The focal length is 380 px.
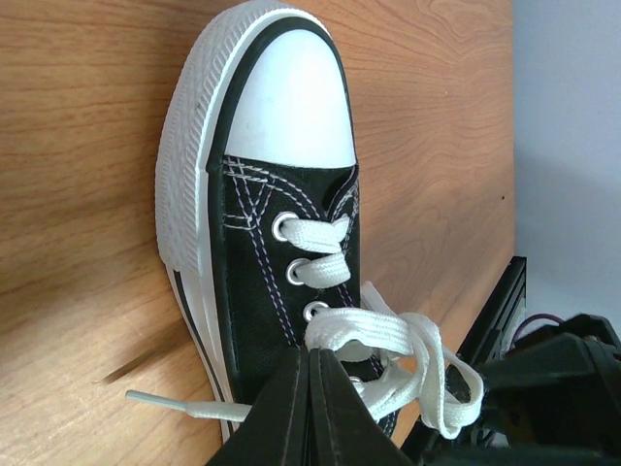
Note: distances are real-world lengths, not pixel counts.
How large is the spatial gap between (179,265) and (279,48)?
0.232 feet

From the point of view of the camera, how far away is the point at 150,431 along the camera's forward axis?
0.413 feet

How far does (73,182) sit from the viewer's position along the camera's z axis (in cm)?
10.4

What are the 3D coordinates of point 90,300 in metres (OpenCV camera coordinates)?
(-0.063, 0.019, 0.109)

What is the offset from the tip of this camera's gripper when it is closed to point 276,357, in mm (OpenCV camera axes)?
(-11, 6, 29)

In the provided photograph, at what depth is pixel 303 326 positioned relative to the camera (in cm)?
12.9

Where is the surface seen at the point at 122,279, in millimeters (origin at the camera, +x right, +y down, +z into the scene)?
(-57, 14, 116)

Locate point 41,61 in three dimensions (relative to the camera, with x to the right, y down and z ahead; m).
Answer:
(-0.068, -0.045, 0.097)

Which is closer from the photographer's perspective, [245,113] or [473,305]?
[245,113]

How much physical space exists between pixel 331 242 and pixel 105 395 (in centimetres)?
8.3

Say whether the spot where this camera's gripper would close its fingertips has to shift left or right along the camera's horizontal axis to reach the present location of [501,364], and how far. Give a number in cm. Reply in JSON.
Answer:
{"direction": "right", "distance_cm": 9.0}

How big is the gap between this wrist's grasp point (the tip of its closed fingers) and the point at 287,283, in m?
0.033

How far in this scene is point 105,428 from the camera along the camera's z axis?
11.4cm

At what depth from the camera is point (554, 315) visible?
0.659m

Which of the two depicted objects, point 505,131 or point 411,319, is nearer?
point 411,319

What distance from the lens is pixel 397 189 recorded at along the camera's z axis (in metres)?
0.260

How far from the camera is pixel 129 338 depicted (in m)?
0.119

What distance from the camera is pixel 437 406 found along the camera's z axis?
0.390ft

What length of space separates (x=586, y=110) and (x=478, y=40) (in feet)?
0.886

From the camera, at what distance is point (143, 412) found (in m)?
0.123

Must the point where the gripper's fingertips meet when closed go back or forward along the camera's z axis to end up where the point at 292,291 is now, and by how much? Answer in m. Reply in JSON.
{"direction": "forward", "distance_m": 0.028}

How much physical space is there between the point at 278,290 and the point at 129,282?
0.047 meters

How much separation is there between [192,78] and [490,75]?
0.430 metres

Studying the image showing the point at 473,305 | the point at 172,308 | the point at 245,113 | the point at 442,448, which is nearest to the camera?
the point at 245,113

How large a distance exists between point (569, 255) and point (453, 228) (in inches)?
15.35

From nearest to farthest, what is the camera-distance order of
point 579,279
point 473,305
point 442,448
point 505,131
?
point 442,448 → point 473,305 → point 505,131 → point 579,279

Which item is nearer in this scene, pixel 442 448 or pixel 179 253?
pixel 179 253
